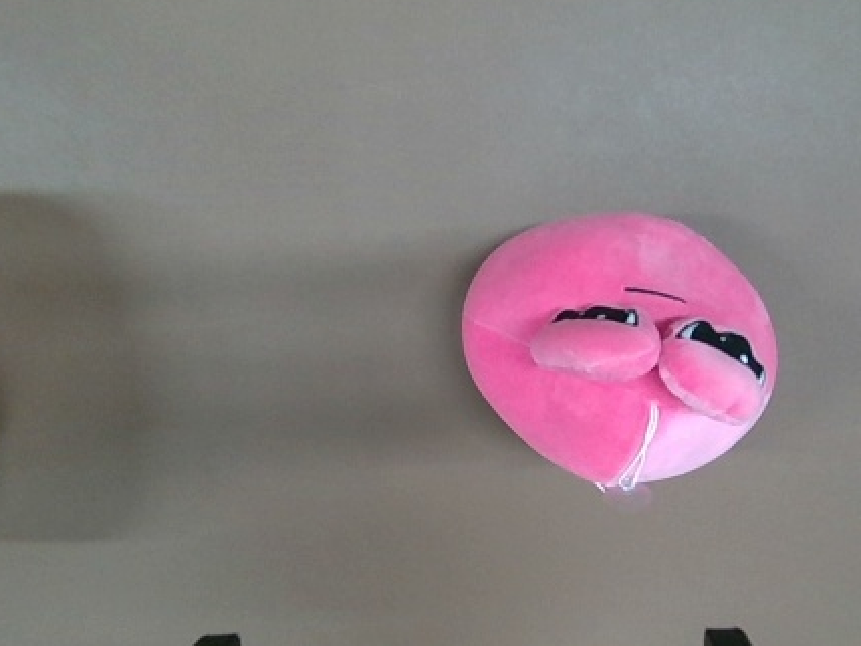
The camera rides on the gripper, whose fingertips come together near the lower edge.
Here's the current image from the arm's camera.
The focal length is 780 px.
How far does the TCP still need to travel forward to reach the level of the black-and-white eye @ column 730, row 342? 22.6 cm
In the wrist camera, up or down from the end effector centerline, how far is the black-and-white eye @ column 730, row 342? up: 4.3 cm
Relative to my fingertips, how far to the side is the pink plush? right: 5.7 cm
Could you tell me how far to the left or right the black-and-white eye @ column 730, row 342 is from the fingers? right: 11.3 cm
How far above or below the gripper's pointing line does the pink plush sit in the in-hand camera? up: 4.3 cm
